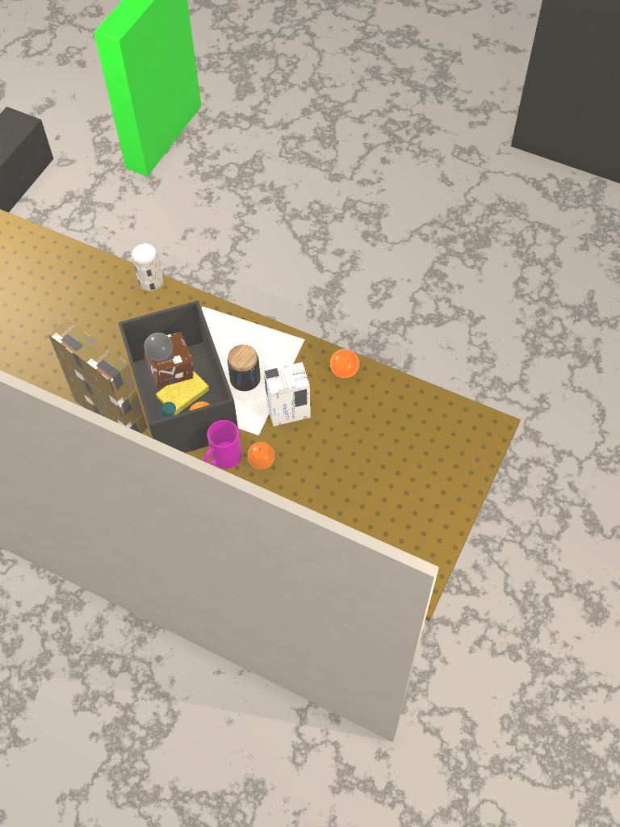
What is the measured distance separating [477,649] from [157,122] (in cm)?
211.7

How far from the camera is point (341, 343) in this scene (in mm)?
3361

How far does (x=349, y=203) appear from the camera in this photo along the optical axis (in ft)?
12.020

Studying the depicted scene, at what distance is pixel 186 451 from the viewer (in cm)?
247.0

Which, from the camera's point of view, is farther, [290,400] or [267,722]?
[267,722]

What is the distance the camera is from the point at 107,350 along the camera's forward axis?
2.279 metres

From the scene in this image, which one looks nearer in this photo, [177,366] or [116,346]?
[177,366]

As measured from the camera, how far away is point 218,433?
7.993 feet

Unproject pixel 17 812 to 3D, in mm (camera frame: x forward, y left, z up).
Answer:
(2643, 752, -1024)

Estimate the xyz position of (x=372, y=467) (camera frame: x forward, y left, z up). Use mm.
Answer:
(2448, -149, -128)

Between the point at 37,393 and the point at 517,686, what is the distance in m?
1.599

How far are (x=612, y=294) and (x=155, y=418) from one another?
172.5 cm

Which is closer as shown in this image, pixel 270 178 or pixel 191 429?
pixel 191 429

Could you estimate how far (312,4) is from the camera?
13.785 feet

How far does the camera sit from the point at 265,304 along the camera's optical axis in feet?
11.296

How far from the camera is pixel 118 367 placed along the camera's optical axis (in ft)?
7.402

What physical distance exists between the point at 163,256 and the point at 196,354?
1042mm
